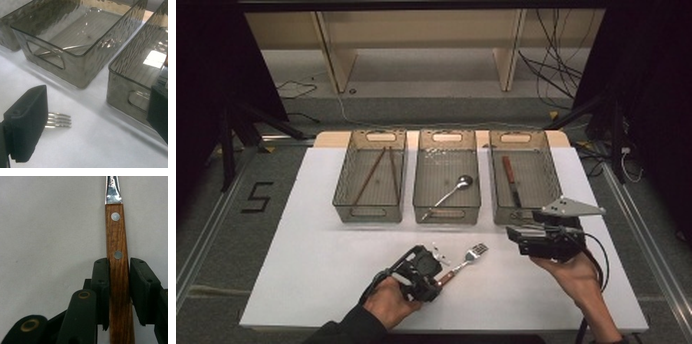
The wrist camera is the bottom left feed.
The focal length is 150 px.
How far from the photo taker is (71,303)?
0.06 meters

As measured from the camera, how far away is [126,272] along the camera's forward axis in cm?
8.7

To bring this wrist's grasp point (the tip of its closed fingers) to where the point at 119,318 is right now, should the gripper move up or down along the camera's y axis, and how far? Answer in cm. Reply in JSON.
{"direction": "down", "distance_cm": 2.5}

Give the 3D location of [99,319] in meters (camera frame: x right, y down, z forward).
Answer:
(0.007, 0.028, 0.072)

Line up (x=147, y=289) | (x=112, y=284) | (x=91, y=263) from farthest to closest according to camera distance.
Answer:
(x=91, y=263)
(x=112, y=284)
(x=147, y=289)

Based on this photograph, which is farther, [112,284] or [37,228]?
[37,228]

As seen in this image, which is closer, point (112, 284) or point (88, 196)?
point (112, 284)

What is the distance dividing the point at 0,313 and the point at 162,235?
0.428ft

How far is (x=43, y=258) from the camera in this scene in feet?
0.38

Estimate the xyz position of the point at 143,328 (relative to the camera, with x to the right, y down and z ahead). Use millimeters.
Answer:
(42, 48, 101)

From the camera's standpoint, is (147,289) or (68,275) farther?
(68,275)

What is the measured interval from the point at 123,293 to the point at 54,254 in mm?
59

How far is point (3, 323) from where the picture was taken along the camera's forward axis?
11.5 centimetres

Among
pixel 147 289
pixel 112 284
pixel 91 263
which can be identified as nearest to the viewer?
pixel 147 289

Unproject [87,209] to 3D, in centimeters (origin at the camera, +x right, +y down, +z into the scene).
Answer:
(0.3, -3.9, 11.7)

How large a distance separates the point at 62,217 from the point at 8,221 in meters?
0.04

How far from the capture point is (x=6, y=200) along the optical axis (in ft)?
0.41

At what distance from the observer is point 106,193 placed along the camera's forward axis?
113mm

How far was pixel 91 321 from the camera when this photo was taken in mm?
52

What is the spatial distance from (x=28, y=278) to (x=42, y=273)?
0.034 ft

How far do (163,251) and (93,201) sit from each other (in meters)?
0.07

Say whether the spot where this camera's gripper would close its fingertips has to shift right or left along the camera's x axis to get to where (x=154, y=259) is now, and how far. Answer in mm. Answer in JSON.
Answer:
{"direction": "right", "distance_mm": 26}

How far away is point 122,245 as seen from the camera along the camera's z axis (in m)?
0.09

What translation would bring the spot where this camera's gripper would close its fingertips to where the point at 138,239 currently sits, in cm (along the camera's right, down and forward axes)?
(1.5, -2.3, 0.0)

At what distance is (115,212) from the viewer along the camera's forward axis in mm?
92

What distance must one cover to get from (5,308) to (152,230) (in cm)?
12.1

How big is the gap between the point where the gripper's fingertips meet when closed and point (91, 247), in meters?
0.03
